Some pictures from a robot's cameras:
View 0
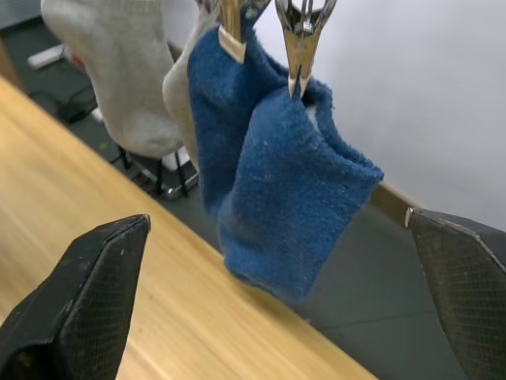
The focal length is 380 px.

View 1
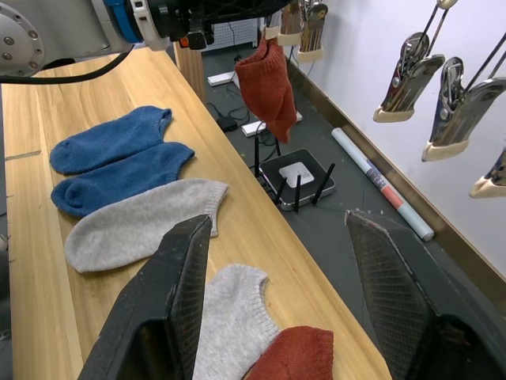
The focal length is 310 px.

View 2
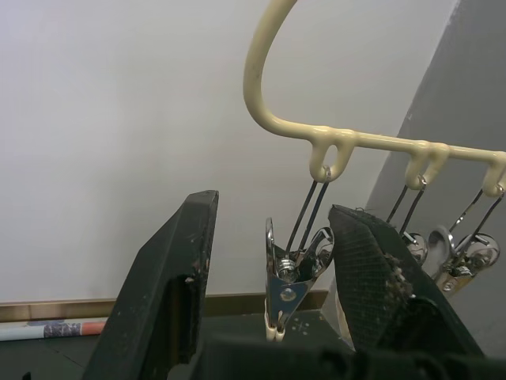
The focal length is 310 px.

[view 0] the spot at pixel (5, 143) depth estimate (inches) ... 15.5
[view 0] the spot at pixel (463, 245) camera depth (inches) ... 3.2
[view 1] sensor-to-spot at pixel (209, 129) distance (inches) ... 18.6
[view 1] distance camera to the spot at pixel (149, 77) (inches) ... 23.0
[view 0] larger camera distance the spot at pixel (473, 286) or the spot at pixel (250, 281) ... spot at pixel (250, 281)
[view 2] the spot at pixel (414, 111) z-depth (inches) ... 31.6
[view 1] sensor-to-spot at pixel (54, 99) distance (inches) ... 21.0
